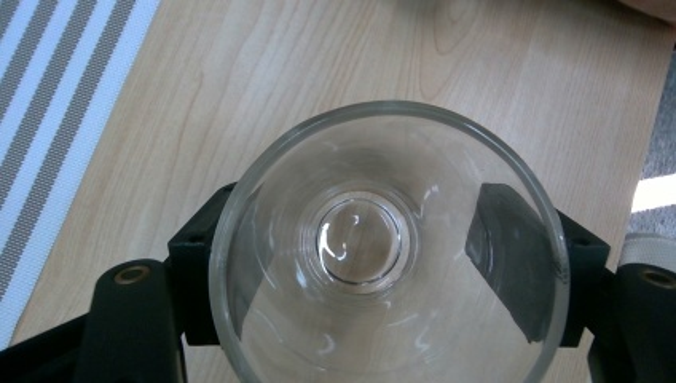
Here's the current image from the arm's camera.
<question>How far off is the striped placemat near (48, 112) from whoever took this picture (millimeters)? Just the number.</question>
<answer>202</answer>
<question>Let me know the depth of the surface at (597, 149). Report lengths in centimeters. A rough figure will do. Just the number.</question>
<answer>19</answer>
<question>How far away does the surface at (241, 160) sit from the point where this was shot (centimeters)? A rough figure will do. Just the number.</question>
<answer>20</answer>
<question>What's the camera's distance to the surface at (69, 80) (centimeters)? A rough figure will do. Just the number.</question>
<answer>20</answer>
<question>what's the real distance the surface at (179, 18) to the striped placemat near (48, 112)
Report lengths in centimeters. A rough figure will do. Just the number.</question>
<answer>9</answer>
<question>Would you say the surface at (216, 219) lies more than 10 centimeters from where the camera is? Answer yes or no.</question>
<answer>no</answer>
